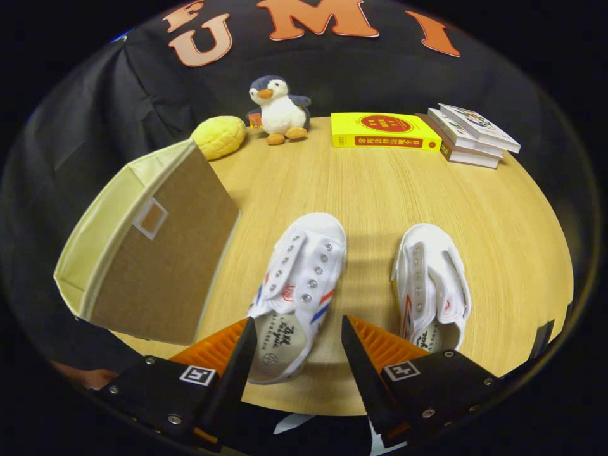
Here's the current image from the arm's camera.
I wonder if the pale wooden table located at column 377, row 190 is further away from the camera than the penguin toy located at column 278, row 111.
no
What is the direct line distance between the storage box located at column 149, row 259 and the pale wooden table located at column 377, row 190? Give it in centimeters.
around 35.7 cm
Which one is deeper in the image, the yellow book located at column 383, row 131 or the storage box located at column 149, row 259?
the yellow book
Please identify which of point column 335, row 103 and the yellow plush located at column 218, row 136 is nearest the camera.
the yellow plush located at column 218, row 136
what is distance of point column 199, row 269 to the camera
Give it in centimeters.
around 24.8 cm
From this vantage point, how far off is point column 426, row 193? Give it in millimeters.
around 325 mm
